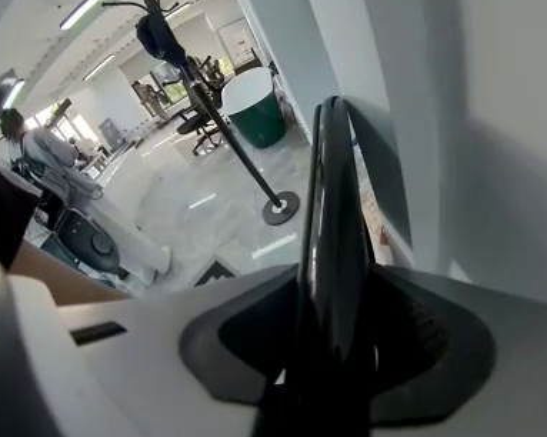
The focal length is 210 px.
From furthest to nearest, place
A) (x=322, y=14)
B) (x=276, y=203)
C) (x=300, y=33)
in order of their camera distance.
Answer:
1. (x=276, y=203)
2. (x=300, y=33)
3. (x=322, y=14)

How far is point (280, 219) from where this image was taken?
1.502 metres

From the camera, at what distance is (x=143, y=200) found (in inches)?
121.89

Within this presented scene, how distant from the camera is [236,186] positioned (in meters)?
2.091

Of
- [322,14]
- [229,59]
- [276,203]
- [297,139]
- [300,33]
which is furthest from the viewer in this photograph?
[229,59]

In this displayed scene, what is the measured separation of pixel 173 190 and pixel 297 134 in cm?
172.2

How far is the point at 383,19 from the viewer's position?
6.5 centimetres

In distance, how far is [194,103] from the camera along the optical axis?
9.627ft

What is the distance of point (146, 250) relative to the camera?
1733 millimetres

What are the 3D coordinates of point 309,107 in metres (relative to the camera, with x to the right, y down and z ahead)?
(0.147, -0.511, 0.905)

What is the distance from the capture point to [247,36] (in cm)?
351.6

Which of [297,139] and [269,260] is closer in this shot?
[269,260]

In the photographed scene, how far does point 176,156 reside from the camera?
360.8 cm

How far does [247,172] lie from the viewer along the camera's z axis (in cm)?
216.4

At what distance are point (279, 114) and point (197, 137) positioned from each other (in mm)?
2011

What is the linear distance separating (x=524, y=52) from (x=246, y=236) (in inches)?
63.44

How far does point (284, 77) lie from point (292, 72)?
4.0cm

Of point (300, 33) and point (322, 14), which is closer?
point (322, 14)

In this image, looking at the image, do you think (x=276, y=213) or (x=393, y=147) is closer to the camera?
(x=393, y=147)

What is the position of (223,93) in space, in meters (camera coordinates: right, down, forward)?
(-0.706, -1.514, 2.478)

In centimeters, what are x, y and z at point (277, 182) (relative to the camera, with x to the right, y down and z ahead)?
(3.0, -30.0, 181.2)

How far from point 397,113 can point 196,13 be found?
237.00 inches

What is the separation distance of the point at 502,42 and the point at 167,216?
2.709m
